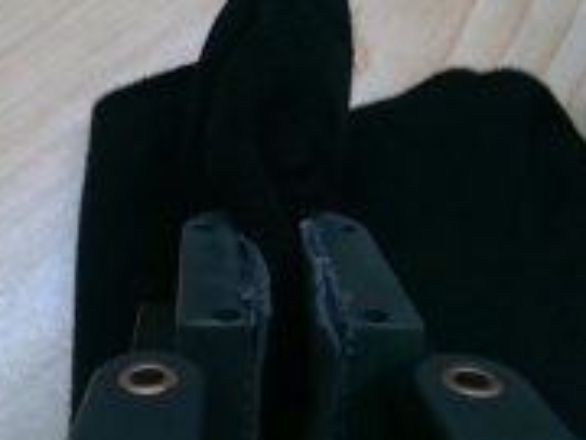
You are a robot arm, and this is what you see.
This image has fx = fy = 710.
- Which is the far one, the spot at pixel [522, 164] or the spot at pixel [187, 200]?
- the spot at pixel [522, 164]
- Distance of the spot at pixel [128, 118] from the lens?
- ~14.3 centimeters
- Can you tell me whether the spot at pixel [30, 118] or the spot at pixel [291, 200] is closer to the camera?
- the spot at pixel [291, 200]
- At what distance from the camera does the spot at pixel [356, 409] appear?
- ~7.8 centimeters
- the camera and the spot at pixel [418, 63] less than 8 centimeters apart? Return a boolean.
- false
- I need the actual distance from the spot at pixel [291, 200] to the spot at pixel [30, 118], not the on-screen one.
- ~6.8 centimeters
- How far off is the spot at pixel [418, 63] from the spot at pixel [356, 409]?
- ~11.5 centimeters
